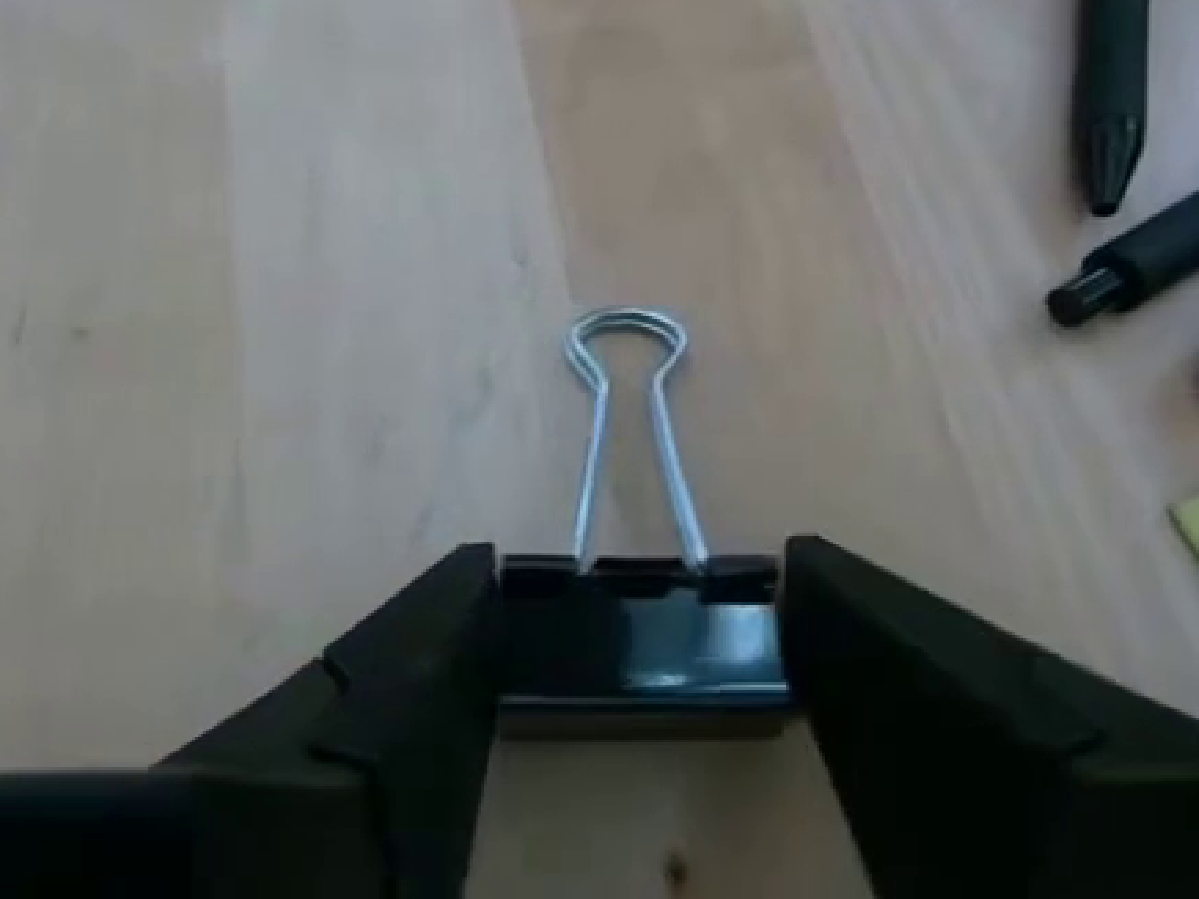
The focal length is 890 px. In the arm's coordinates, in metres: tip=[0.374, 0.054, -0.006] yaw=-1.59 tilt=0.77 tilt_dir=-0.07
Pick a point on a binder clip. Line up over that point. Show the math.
Binder clip: at (642, 630)
Spot straight below the gripper: (634, 568)
Offset right in the image ≈ -0.001 m
Offset up in the image ≈ -0.009 m
Image right, in the arm's axes = (cos(yaw), sin(yaw)) = (cos(-1.59), sin(-1.59)) = (-0.019, -1.000)
Image up, in the arm's axes = (-sin(yaw), cos(yaw)) = (1.000, -0.019)
Move = offset right · image right + offset up · image up = -0.001 · (-0.019, -1.000) + (-0.009) · (1.000, -0.019) = (-0.009, 0.001) m
New position = tip + move = (0.374, 0.054) + (-0.009, 0.001) = (0.365, 0.055) m
Length of the move = √((-0.009)² + 0.001²) = 0.009 m
Lined up already (within 0.02 m)? 0.009 < 0.02, so yes
